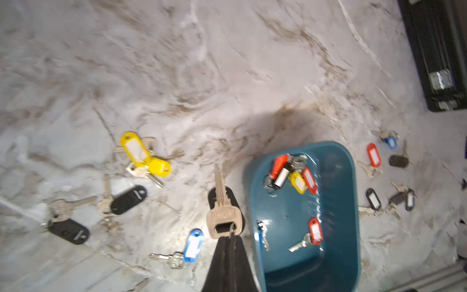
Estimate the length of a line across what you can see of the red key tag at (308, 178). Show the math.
Physical size ≈ 4.8 cm
Endpoints: (304, 168), (315, 193)
Size in pixels = sqrt((315 - 304)^2 + (193 - 168)^2) = 27 px
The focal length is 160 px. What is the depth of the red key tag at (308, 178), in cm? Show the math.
Depth = focal length * physical size / size in pixels = 160 * 4.8 / 27 = 28.4 cm
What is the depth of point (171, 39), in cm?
22.3
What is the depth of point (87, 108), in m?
0.207
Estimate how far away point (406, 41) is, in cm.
32.2
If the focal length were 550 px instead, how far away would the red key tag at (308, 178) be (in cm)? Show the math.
Depth = focal length * physical size / size in pixels = 550 * 4.8 / 27 = 97.8 cm
